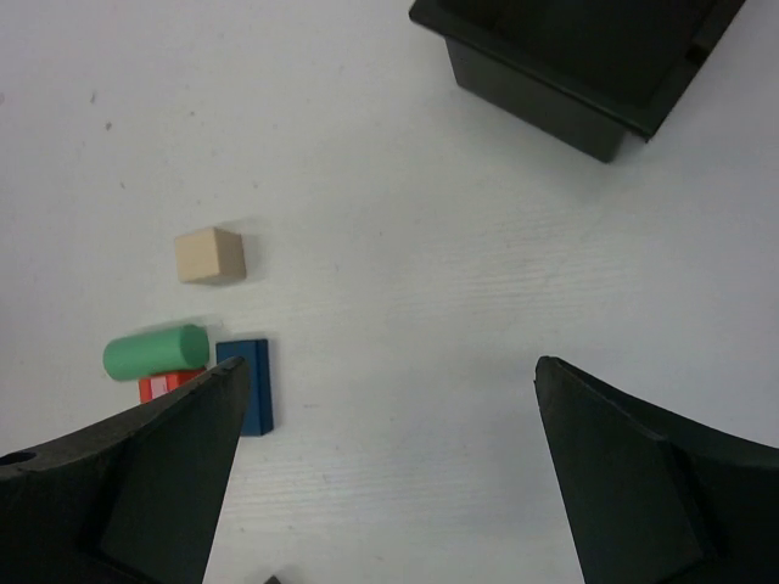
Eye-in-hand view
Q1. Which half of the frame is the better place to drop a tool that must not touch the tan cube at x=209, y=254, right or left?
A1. right

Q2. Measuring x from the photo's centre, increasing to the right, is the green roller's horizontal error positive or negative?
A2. negative

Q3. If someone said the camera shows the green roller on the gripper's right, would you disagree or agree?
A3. disagree

